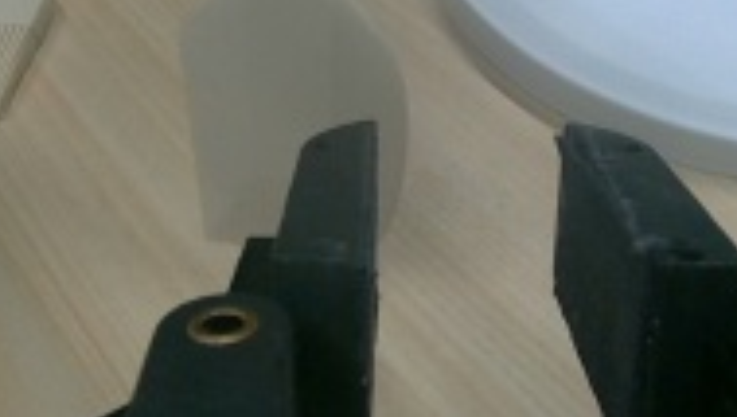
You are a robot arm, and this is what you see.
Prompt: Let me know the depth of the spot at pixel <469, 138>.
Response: 20.8 cm

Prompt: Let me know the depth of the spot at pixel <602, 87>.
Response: 19.7 cm

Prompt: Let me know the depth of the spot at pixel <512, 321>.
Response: 18.0 cm

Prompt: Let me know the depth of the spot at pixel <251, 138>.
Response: 17.8 cm

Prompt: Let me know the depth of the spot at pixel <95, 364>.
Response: 18.6 cm

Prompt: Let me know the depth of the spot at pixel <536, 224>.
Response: 19.2 cm

